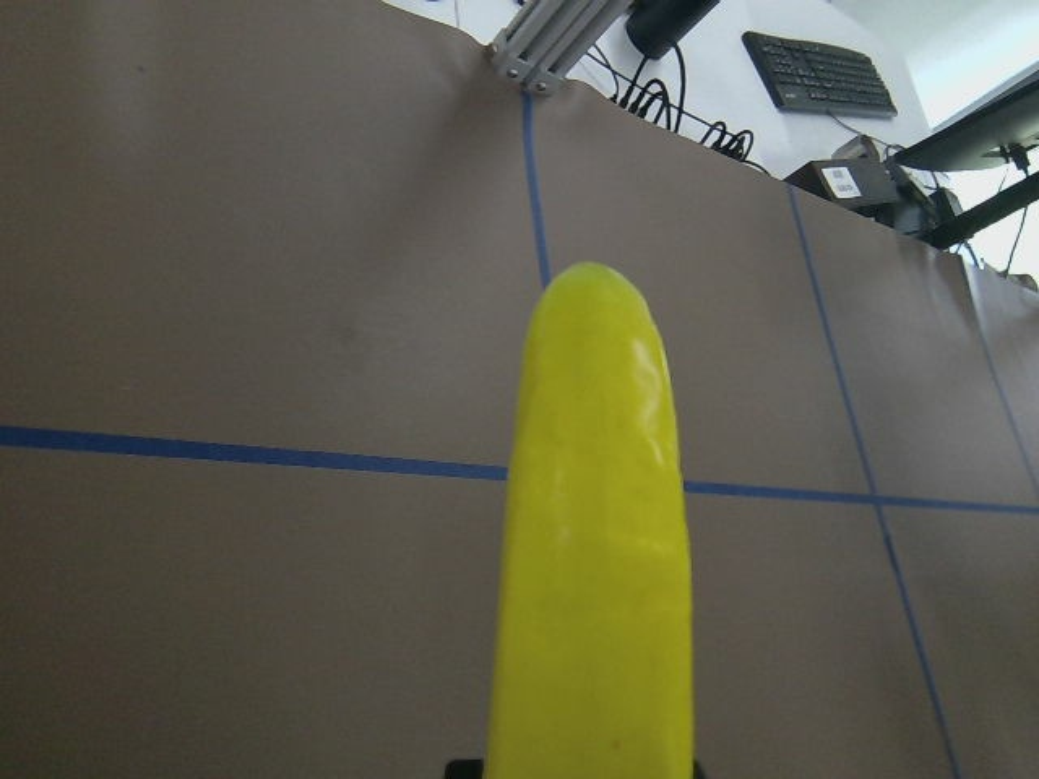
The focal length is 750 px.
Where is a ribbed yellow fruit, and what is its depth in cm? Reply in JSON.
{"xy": [593, 656], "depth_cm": 12.3}
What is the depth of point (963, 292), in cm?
111.6
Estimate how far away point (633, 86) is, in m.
0.897
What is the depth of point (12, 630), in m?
0.345
